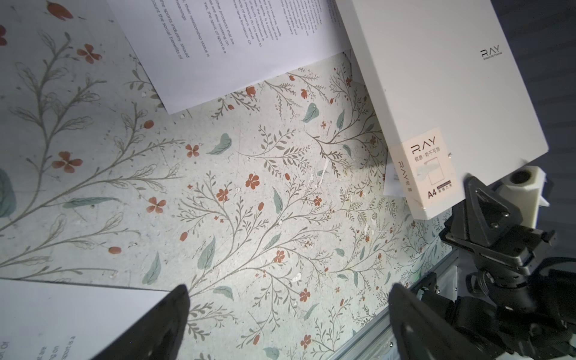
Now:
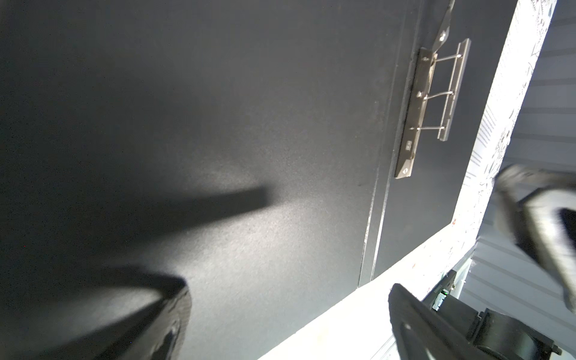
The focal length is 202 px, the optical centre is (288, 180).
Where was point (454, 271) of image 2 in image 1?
[434, 273]
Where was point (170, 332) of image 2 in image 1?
on the gripper
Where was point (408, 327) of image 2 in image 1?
on the gripper
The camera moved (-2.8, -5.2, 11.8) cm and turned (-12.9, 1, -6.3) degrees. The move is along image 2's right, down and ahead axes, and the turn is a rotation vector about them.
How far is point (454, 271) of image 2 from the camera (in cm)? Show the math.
In image 1: (434, 273)
Lens distortion: small, but non-square pixels can throw off triangulation
Depth by eye ≈ 46.9 cm
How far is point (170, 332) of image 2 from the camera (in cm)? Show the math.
In image 1: it moves with the camera, so can't triangulate
Depth by eye ≈ 8.0 cm
